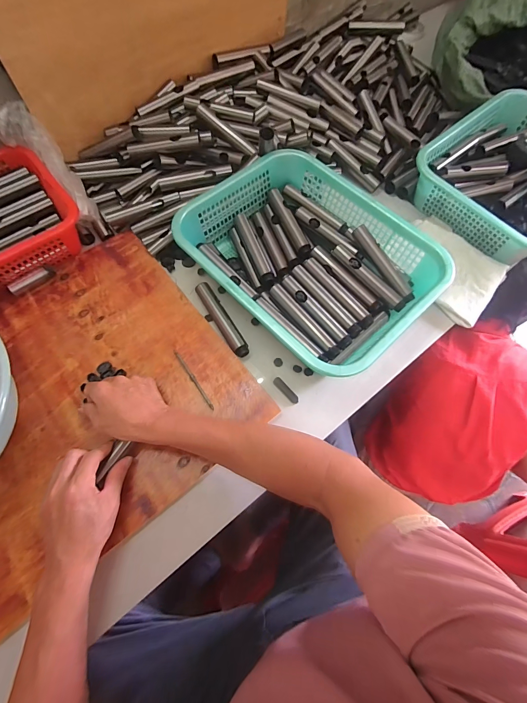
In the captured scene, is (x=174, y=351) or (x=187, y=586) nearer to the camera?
(x=174, y=351)

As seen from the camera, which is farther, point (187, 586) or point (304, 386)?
point (187, 586)

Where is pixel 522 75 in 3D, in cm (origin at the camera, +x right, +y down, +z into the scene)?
(58.7, -62.6, 73.8)

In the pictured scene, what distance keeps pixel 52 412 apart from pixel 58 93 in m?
0.55

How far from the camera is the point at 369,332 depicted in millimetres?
529

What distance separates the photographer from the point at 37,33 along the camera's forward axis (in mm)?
500

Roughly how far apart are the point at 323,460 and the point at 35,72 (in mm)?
741

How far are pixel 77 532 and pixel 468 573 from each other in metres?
0.37

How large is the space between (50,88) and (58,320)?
39.8cm

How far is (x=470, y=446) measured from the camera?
2.281 ft

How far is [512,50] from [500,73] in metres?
0.07

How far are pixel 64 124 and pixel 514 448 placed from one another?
43.75 inches

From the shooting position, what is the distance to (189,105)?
62.9cm

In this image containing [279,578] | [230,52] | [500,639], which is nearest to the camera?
[500,639]

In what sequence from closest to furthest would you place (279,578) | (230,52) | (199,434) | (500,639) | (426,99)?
(500,639), (199,434), (279,578), (230,52), (426,99)

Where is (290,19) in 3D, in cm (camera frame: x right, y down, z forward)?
(6.4, -77.5, 76.0)

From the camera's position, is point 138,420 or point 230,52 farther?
point 230,52

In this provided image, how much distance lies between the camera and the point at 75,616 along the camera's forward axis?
13.41 inches

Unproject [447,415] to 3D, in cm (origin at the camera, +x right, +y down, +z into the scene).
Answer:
(39.3, 13.6, 69.6)

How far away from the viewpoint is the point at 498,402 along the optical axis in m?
0.67

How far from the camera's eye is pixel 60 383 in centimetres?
49.7

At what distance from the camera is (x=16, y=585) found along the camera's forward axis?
0.39 m

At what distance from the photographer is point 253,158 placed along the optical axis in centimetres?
60.3
